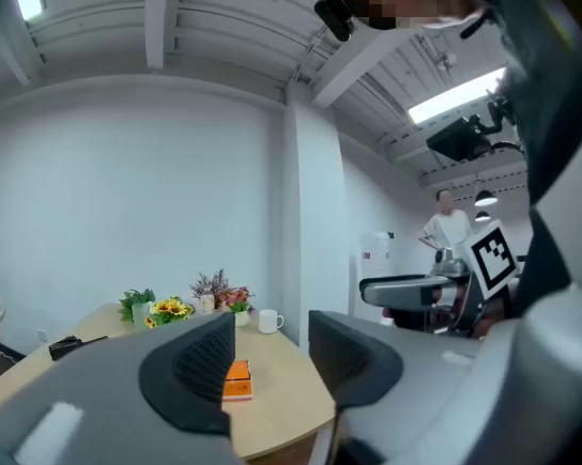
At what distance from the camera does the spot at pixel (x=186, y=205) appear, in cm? 110.8 centimeters
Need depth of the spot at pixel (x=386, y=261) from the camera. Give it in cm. 150.8 centimeters
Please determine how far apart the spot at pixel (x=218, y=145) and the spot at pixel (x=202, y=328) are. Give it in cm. 159.0 centimeters
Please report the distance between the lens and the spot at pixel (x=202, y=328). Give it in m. 0.064 meters
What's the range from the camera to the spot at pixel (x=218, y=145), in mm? 1277 millimeters
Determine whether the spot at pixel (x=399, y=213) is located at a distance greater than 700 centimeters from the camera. no
